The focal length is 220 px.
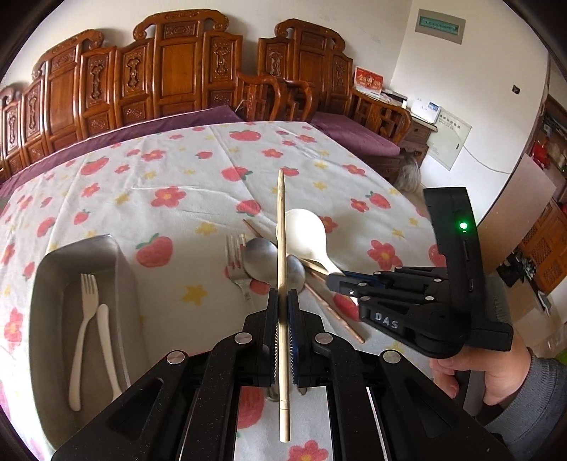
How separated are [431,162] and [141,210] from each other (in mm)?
1892

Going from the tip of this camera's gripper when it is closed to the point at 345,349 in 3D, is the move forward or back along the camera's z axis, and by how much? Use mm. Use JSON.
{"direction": "back", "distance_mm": 59}

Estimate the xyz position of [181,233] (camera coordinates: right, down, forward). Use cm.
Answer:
(-12.9, -1.0, 25.7)

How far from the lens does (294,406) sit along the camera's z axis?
148 mm

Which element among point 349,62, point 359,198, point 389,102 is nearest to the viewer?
point 359,198

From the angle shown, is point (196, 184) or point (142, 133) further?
point (142, 133)

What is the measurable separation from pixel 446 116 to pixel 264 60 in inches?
53.93

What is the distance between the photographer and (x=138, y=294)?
0.190 m

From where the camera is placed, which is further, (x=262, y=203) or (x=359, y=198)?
(x=359, y=198)

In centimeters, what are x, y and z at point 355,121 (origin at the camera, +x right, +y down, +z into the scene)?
(50.8, -83.8, 130.6)

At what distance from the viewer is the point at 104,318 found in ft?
0.498

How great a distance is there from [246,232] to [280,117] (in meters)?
0.596

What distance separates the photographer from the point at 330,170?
0.432m

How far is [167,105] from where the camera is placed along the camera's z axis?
864 mm

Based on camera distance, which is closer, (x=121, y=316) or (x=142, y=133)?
(x=121, y=316)

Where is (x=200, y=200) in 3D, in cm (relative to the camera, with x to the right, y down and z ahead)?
(-12.4, -6.1, 30.4)

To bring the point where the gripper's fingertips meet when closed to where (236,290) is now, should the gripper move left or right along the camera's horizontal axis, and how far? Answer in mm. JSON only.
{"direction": "left", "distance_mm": 48}

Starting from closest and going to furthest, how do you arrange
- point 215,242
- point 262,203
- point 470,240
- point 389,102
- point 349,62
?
point 470,240 < point 215,242 < point 262,203 < point 349,62 < point 389,102

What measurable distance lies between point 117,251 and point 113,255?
0.034 m

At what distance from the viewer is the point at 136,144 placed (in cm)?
41.4

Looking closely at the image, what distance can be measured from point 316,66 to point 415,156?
1.001 meters

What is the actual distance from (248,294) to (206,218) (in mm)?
125

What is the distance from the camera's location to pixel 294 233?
0.811ft

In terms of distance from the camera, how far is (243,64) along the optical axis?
931 mm

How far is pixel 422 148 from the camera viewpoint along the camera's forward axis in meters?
1.346

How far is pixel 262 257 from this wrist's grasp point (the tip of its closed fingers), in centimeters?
11.0

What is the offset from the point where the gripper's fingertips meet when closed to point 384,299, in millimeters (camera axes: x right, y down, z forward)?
(77, 9, 18)
